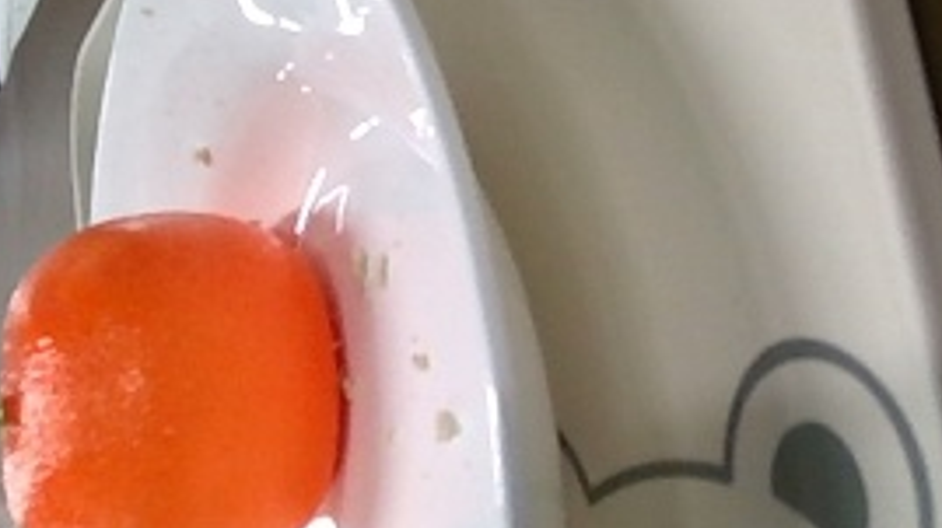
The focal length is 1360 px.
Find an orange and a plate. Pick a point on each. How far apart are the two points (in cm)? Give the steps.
Orange: pixel (173, 393), depth: about 23.0 cm
Plate: pixel (246, 54), depth: about 25.1 cm
Difference across the image: about 6.0 cm
Depth difference = 25.1 - 23.0 = 2.1 cm
Total distance = sqrt(difference across the image^2 + depth difference^2) = sqrt(6.0^2 + 2.1^2) = 6.4 cm
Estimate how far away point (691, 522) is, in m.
0.174
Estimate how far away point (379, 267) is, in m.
0.234
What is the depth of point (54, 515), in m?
0.230
